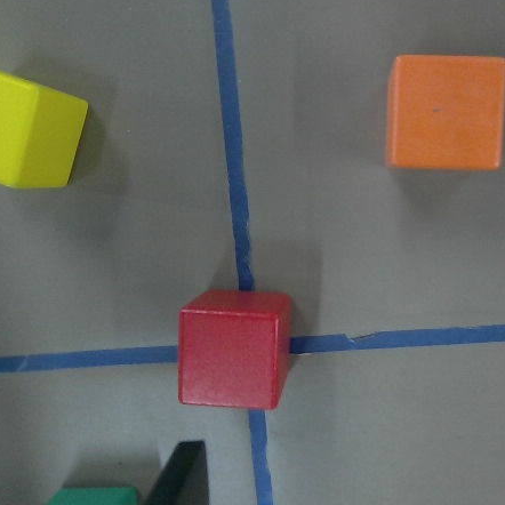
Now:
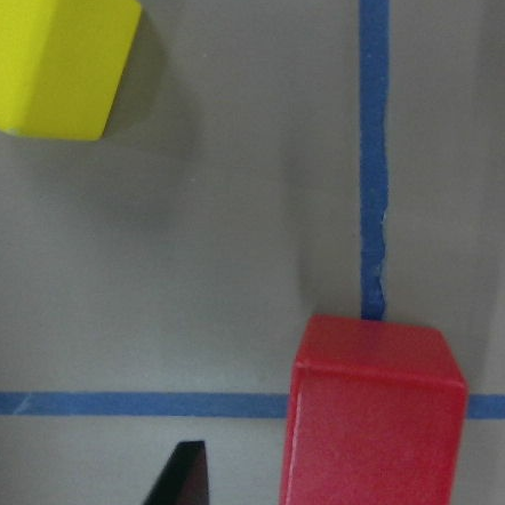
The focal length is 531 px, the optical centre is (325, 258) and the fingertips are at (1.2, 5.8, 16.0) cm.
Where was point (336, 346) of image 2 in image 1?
[211, 302]
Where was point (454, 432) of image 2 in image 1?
[276, 343]
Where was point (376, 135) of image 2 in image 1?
[237, 173]
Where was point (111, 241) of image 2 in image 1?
[76, 251]
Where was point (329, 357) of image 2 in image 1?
[202, 305]
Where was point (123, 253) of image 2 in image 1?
[84, 258]
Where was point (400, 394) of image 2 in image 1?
[242, 324]
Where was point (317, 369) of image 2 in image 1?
[192, 312]
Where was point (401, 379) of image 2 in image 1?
[242, 315]
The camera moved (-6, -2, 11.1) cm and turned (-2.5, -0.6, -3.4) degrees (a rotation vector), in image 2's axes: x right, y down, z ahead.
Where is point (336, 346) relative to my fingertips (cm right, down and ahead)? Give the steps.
Match in image 1: (211, 302)
Lens distortion: small
Without the rotation = (211, 302) rotated by (2.5, 0.6, 3.4) degrees = (215, 272)
Disparity in x = 215 - 336 = -121 px
Pixels from centre = 215 - 325 = -110 px
Depth = (focal length × move right - pixels from centre × move ahead) / disparity = (531 × (-6) - (-110) × 11.1) / (-121) = (-3186 - (-1221)) / (-121) = -1965 / (-121) = 16.2 cm
Right of the camera = (x - centre x) × depth / focal length = (336 - 325) × 16.2 / 531 = 0.3 cm
Down from the camera = (y - centre y) × depth / focal length = (346 - 258) × 16.2 / 531 = 2.7 cm
Offset = (right, down, depth) - fingertips = (0.3, 2.7, 16.2) - (1.2, 5.8, 16.0) = (-0.9, -3.1, 0.2) cm
Between the fingers? no
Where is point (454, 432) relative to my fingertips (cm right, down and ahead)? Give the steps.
Match in image 1: (276, 343)
Lens distortion: small
Without the rotation = (276, 343) rotated by (2.5, 0.6, 3.4) degrees = (278, 316)
Disparity in x = 278 - 454 = -176 px
Pixels from centre = 278 - 325 = -47 px
Depth = (focal length × move right - pixels from centre × move ahead) / disparity = (531 × (-6) - (-47) × 11.1) / (-176) = (-3186 - (-521.7)) / (-176) = -2664.3 / (-176) = 15.1 cm
Right of the camera = (x - centre x) × depth / focal length = (454 - 325) × 15.1 / 531 = 3.7 cm
Down from the camera = (y - centre y) × depth / focal length = (432 - 258) × 15.1 / 531 = 4.9 cm
Offset = (right, down, depth) - fingertips = (3.7, 4.9, 15.1) - (1.2, 5.8, 16.0) = (2.5, -0.9, -0.9) cm
Between the fingers? maybe
